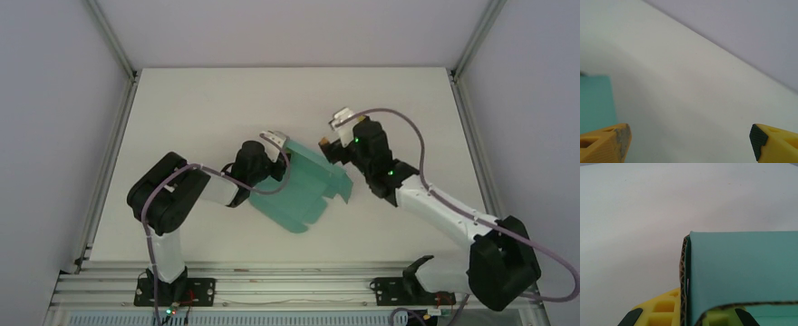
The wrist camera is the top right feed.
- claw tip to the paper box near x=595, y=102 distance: 19.5 centimeters
